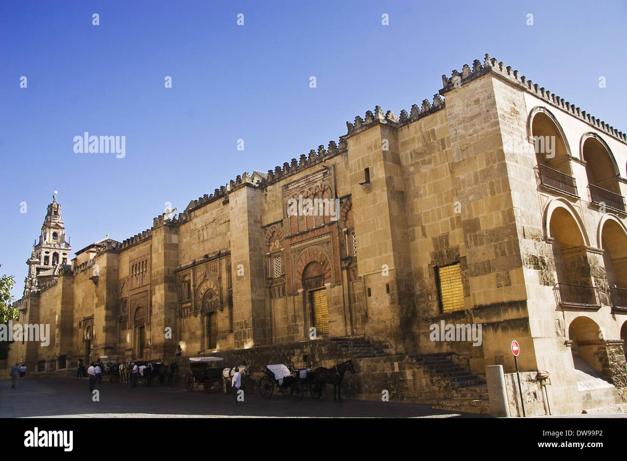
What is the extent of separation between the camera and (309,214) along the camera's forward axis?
19.8m

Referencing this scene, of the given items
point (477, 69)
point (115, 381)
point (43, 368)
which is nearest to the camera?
point (477, 69)

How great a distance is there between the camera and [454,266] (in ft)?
50.4

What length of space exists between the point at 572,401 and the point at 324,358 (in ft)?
21.5

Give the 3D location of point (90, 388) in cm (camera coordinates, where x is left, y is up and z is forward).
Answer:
(788, -559, 1816)

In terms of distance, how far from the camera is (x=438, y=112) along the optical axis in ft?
52.9

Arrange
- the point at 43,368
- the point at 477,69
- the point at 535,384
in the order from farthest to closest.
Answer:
the point at 43,368
the point at 477,69
the point at 535,384

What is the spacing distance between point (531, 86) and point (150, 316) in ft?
70.3

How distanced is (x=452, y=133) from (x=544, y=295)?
5.13 metres

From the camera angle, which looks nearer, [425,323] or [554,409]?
[554,409]

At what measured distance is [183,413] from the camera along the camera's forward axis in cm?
1148

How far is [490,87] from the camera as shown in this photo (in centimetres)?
1412

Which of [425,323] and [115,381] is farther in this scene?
[115,381]

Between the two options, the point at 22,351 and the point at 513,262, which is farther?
the point at 22,351

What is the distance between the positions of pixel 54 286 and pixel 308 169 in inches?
1196

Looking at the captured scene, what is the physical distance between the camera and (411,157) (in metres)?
16.7

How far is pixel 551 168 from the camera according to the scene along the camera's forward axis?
1564 centimetres

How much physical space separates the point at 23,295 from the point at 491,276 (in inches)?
1936

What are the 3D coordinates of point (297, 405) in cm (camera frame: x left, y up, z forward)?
(40, -437, 1277)

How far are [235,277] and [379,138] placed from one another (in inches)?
348

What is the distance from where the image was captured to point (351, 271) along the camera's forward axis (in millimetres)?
17859

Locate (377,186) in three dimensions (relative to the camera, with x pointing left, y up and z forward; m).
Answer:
(-2.06, 1.41, 16.53)

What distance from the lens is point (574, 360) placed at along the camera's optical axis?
15055mm
